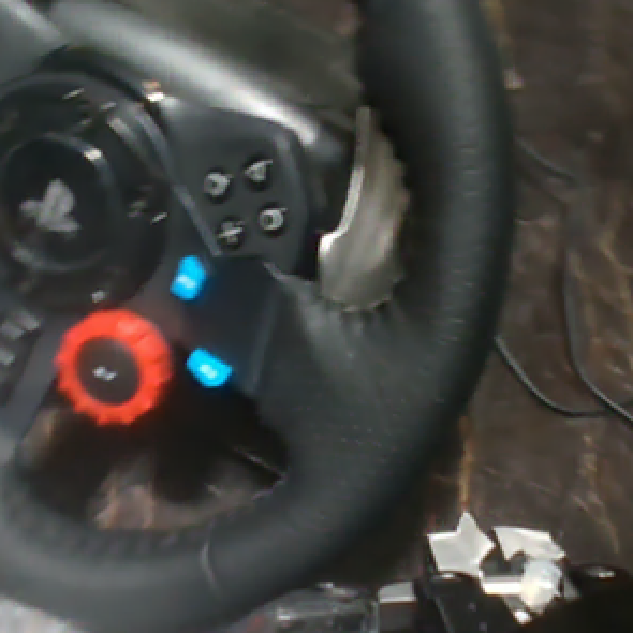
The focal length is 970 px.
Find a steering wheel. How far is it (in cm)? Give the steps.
Position in the image: (41, 157)
Edges: (79, 46), (79, 623)
Apparent span = 623 - 46 = 577 px
True span ~ 18.4 cm
Distance from the camera = focal length * true span / apparent span = 970 * 18.4 / 577 = 30.9 cm
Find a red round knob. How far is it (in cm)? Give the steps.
Position in the image: (114, 361)
Edges: (68, 398), (162, 335)
Apparent span = sqrt((162 - 68)**2 + (398 - 335)**2) = 113 px
True span ~ 3.7 cm
Distance from the camera = focal length * true span / apparent span = 970 * 3.7 / 113 = 31.8 cm
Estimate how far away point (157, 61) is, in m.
0.343
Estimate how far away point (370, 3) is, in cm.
24.5
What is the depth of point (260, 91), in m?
0.343
